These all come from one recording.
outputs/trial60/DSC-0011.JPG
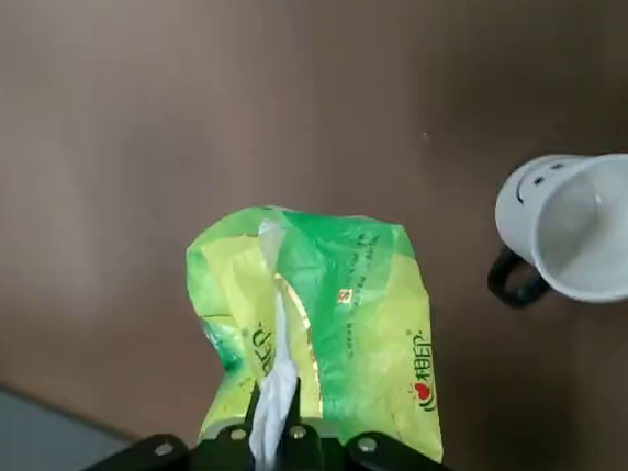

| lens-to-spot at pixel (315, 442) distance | 105 mm |
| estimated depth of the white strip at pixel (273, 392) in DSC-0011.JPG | 126 mm |
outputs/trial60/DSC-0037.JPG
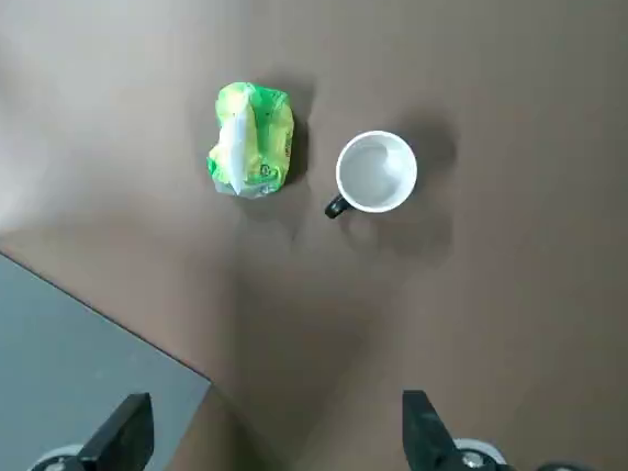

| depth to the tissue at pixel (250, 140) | 517 mm |
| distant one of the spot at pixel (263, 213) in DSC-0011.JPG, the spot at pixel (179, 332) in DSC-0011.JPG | the spot at pixel (179, 332) in DSC-0011.JPG |
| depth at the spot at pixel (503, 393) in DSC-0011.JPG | 393 mm |
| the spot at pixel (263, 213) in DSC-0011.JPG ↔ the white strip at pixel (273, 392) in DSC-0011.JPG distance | 61 mm |
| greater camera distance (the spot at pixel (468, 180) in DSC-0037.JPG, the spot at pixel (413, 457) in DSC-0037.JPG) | the spot at pixel (468, 180) in DSC-0037.JPG |
